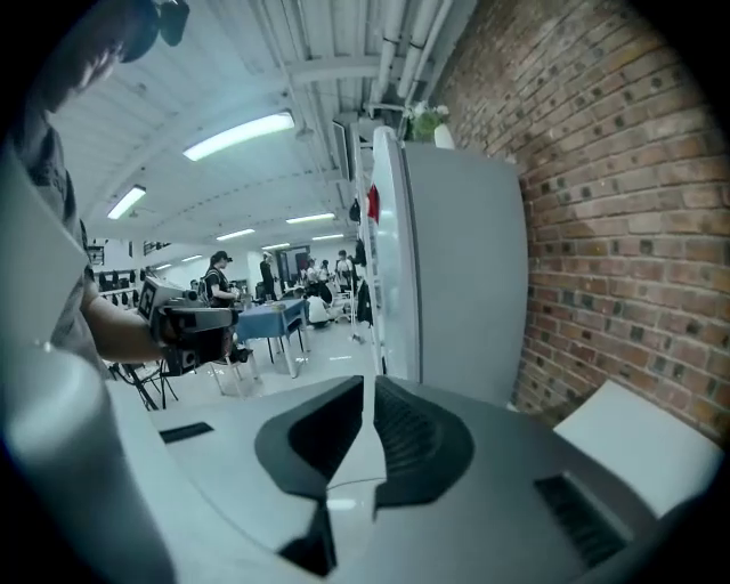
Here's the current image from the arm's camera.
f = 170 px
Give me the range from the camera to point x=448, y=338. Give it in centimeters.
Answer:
53.1 cm
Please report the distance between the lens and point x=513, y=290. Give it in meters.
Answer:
0.540 m
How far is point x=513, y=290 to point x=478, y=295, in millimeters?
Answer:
183 mm
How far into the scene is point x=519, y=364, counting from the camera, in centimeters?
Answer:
62.0 cm
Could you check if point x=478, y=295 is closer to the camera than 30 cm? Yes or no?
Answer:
no
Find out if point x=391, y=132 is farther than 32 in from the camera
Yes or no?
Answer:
no
